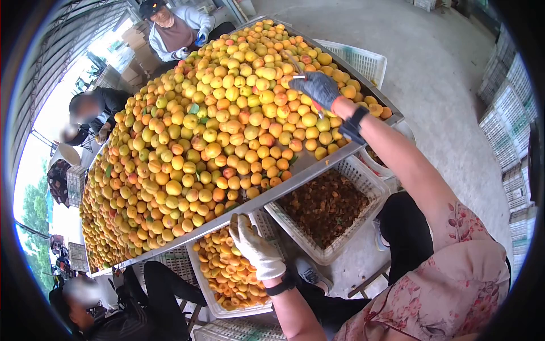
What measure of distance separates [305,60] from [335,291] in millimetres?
993

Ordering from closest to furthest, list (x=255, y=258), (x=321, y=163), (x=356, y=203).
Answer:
(x=255, y=258)
(x=321, y=163)
(x=356, y=203)

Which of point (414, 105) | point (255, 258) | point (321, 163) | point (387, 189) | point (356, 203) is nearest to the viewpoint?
point (255, 258)

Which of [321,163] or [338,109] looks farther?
[321,163]

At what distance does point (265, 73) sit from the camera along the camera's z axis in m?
0.47

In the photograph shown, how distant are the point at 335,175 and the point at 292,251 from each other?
0.42 meters

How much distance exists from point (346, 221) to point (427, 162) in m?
0.53

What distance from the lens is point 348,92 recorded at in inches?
18.09

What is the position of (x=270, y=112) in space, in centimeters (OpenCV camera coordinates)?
(-1.7, -14.8, 50.8)

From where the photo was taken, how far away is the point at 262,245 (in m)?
0.30

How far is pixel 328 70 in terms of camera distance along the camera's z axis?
1.653ft

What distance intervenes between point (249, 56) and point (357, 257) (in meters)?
0.94

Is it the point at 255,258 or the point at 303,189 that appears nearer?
the point at 255,258

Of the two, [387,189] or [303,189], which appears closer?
[387,189]

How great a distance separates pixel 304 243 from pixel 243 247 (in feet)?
0.94

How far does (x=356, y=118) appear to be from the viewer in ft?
0.98

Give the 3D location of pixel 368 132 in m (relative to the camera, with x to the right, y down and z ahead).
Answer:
(0.172, -0.055, 0.290)

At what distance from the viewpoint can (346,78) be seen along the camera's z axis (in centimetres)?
49.9

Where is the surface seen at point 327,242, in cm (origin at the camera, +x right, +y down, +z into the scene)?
(22.8, 35.5, 69.6)

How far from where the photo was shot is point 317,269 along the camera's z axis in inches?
25.76

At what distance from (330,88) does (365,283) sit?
835 mm

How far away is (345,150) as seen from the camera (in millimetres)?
415

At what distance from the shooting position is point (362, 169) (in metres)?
0.57
